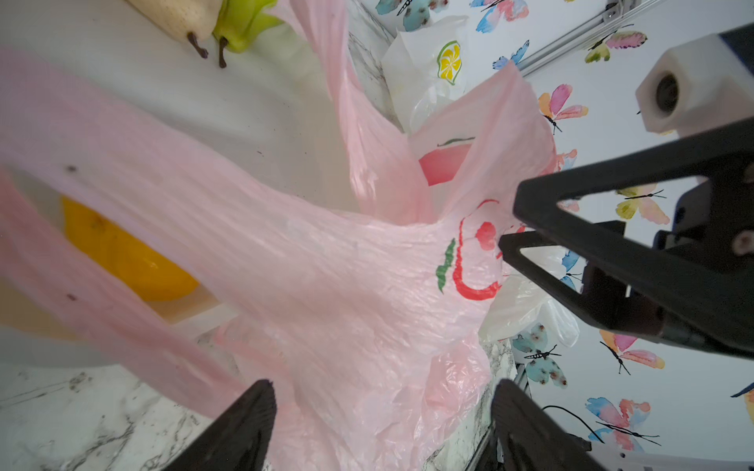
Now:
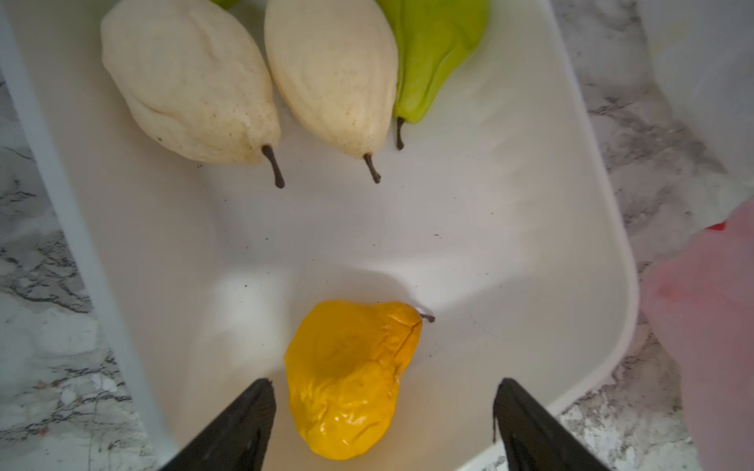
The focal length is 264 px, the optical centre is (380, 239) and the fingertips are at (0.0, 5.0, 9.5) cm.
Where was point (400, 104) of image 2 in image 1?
[223, 26]
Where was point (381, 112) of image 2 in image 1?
[207, 6]
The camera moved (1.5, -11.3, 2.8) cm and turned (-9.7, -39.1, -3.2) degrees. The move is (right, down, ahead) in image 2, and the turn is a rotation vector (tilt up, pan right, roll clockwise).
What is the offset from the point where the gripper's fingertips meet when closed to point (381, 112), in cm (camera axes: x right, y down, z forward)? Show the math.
In image 1: (207, 6)
Lens distortion: small, but non-square pixels can throw off triangulation
Depth by eye ≈ 14.0 cm
Right of the camera ≈ 0.1 cm
Down from the camera ≈ -6.3 cm
Offset = (right, down, depth) − fingertips = (0.1, -6.3, 14.0) − (0.0, 5.0, 9.5) = (0.1, -11.3, 4.5) cm
Between the fingers? no
